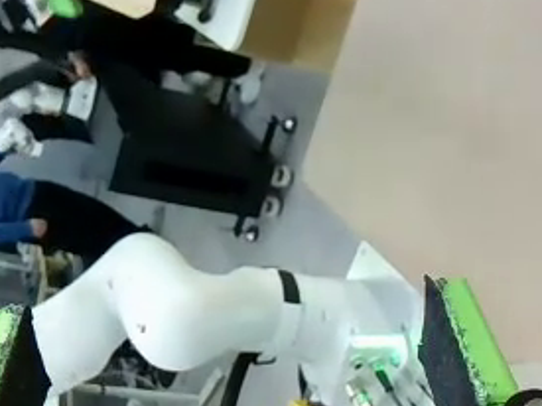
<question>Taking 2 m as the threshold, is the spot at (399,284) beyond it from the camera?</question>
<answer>no</answer>
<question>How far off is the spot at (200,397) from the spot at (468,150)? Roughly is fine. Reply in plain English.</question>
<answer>The distance is about 2.9 m.</answer>
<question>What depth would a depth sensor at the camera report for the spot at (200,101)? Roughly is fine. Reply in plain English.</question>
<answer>Depth: 3.4 m.</answer>
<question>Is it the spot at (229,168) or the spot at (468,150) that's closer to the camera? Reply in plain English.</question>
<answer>The spot at (468,150) is closer.</answer>
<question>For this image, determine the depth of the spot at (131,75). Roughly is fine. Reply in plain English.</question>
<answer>That's 3.1 m.</answer>
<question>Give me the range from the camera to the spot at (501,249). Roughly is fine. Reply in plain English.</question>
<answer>It's about 0.6 m away.</answer>
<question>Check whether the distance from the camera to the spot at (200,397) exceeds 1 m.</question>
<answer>yes</answer>
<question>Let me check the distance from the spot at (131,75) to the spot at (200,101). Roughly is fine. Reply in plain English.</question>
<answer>Best guess: 0.4 m.</answer>
